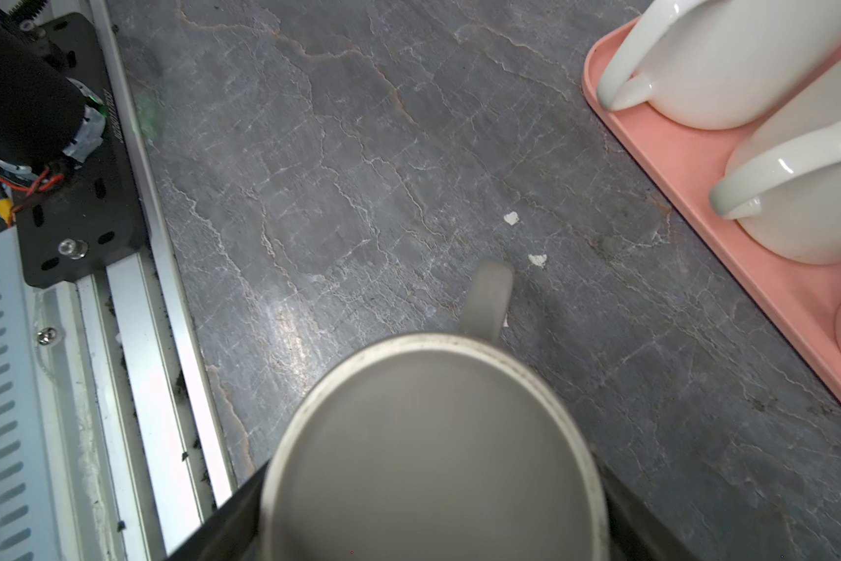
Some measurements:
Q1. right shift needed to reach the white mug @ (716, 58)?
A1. Yes

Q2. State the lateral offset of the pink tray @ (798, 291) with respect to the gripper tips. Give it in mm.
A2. To line the gripper up with the pink tray @ (798, 291), it needs to move 210 mm right.

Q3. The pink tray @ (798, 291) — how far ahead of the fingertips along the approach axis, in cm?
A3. The forward distance from the fingertips along the gripper's pointing direction to the pink tray @ (798, 291) is 10.2 cm.

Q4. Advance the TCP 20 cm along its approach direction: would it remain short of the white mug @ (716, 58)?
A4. No

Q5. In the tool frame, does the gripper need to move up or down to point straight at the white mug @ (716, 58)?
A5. In the tool frame, pointing straight at the white mug @ (716, 58) requires the gripper to move up.

